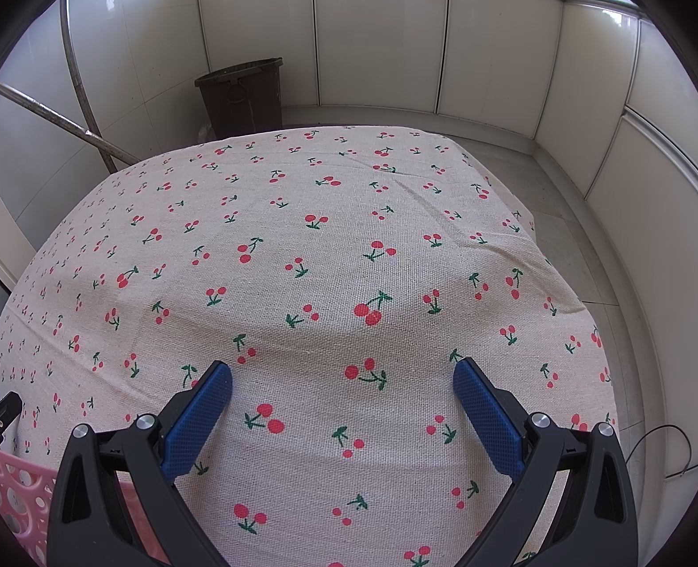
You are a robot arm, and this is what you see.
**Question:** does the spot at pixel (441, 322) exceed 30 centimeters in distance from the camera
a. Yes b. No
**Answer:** b

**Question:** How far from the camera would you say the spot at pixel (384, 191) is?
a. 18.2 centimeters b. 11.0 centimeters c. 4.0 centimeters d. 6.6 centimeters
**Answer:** a

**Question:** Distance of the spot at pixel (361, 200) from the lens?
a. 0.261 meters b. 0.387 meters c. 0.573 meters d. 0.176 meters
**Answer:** d

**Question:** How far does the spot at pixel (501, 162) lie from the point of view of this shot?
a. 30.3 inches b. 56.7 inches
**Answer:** a

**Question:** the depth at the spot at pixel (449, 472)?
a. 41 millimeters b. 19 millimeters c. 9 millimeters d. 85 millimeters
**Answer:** d

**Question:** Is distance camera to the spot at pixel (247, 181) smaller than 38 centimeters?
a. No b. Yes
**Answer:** b

